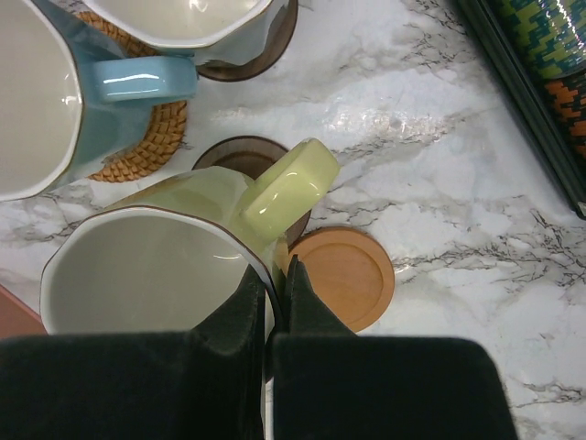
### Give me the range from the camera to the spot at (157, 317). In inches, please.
6.5

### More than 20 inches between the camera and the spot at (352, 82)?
no

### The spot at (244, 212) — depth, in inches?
4.8

